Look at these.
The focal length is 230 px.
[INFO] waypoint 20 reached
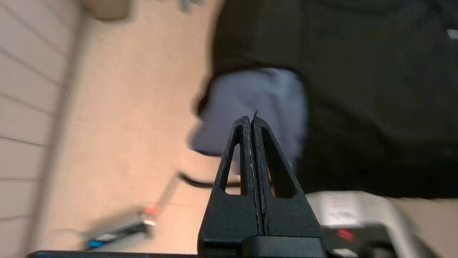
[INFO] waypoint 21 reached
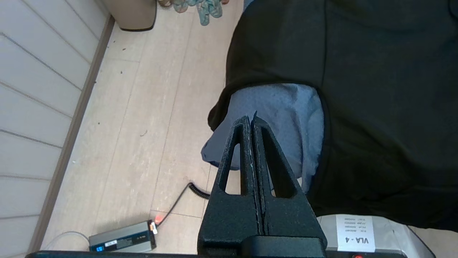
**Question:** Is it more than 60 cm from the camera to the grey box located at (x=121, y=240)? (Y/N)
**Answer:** Y

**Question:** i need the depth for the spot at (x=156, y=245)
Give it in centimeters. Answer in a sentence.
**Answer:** In this image, the depth of the spot at (x=156, y=245) is roughly 91.3 cm.

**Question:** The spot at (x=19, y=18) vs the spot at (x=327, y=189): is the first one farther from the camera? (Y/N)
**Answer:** Y

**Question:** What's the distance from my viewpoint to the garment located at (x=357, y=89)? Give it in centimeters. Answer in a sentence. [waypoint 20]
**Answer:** In camera coordinates, the garment located at (x=357, y=89) has a depth of 38.6 cm.

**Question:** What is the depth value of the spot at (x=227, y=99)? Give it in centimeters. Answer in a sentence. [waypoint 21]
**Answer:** The camera is separated from the spot at (x=227, y=99) by 45.0 cm.

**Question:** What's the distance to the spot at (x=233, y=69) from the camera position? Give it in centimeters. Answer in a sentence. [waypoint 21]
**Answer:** The camera sees the spot at (x=233, y=69) at a depth of 44.7 cm.

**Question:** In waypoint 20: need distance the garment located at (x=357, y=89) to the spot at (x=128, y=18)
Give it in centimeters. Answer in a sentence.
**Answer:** The garment located at (x=357, y=89) and the spot at (x=128, y=18) sit about 108.9 cm from each other.

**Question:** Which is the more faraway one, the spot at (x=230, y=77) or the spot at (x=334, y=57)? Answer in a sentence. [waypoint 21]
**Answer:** Looking at the spot at (x=230, y=77) and the spot at (x=334, y=57), the one further back is the spot at (x=230, y=77).

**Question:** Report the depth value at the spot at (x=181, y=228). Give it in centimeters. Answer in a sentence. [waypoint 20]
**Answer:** The camera is separated from the spot at (x=181, y=228) by 92.9 cm.

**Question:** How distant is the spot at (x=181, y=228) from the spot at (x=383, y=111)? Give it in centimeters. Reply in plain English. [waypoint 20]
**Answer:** Straight-line distance, the spot at (x=383, y=111) to the spot at (x=181, y=228): 82.0 cm.

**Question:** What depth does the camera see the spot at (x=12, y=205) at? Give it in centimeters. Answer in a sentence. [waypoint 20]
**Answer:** The spot at (x=12, y=205) is at a depth of 86.5 cm.

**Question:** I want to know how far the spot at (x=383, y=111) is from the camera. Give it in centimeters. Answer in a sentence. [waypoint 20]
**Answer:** The z-distance from the camera to the spot at (x=383, y=111) is 38.8 cm.

